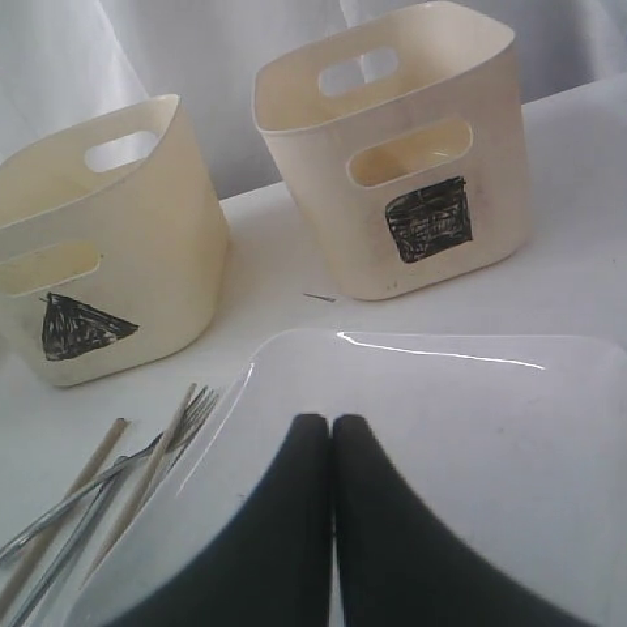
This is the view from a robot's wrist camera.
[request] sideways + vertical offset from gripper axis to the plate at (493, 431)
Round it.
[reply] 9 centimeters to the right and 11 centimeters down
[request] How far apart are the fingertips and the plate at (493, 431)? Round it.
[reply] roughly 23 centimeters
